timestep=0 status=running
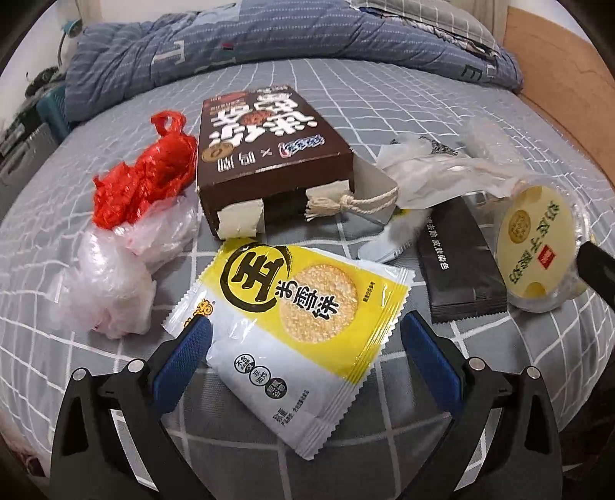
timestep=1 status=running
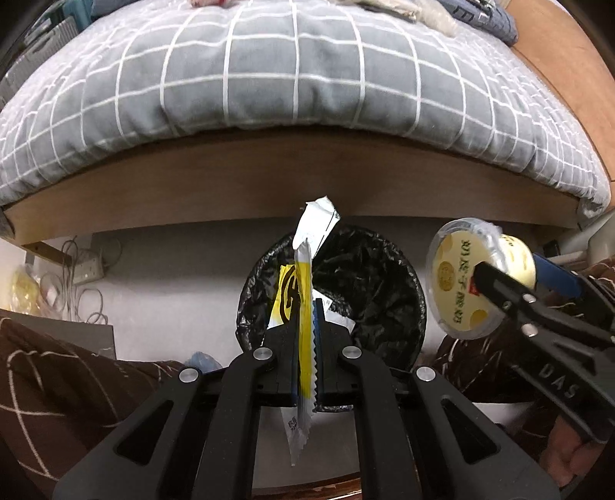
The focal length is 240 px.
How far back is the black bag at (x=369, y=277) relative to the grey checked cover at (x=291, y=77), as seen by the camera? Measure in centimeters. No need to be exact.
29
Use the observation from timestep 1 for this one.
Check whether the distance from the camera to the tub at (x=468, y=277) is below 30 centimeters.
yes
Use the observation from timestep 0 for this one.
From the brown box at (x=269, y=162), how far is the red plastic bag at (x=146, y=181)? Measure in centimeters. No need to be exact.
9
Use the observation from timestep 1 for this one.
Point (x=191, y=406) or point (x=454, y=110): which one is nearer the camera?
point (x=191, y=406)
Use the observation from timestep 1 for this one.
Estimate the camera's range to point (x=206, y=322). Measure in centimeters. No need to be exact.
54
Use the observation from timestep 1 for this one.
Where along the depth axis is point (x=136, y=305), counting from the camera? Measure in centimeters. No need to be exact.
52
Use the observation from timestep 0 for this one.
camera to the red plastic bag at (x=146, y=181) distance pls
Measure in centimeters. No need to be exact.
13
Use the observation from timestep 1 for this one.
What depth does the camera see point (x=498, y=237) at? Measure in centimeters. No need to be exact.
11
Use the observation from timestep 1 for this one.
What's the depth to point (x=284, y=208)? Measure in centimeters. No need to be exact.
33
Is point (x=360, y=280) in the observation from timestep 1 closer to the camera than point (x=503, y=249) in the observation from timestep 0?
no
